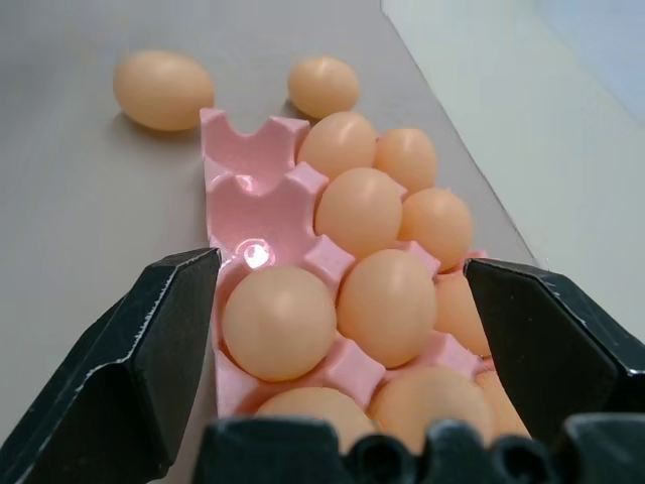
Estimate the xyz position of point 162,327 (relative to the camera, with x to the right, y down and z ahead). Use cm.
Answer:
(-2.5, 1.4, 6.5)

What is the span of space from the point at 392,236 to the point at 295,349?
7.7 centimetres

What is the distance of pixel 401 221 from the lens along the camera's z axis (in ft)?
0.63

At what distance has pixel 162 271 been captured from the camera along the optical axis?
7.3 cm

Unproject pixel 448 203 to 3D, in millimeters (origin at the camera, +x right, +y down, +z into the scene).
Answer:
(66, -18, 196)

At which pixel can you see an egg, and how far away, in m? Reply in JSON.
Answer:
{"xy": [278, 324], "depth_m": 0.127}

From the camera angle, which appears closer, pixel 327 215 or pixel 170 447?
pixel 170 447

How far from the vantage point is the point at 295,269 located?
142 millimetres

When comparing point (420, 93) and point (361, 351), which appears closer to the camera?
point (361, 351)

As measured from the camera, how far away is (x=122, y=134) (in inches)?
8.16

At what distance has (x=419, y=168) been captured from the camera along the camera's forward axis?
22.2cm

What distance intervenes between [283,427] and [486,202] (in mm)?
274

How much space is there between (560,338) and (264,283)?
0.296ft

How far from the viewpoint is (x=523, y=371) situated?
0.08 metres

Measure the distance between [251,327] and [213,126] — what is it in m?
0.11

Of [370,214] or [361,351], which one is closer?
[361,351]

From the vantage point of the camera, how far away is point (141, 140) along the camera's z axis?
0.689 ft

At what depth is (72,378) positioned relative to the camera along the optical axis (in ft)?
0.18
